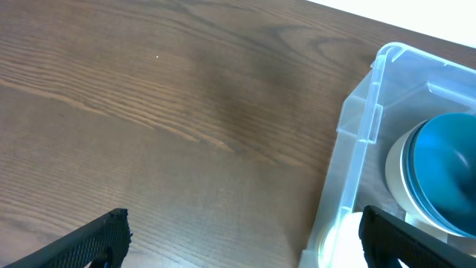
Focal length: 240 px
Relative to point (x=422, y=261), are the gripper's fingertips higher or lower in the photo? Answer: higher
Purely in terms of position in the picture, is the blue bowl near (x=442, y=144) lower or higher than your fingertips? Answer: higher
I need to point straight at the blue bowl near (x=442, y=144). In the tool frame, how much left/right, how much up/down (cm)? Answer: right 32.1 cm, down 10.8 cm
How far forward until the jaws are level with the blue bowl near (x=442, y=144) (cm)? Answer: 26.3 cm
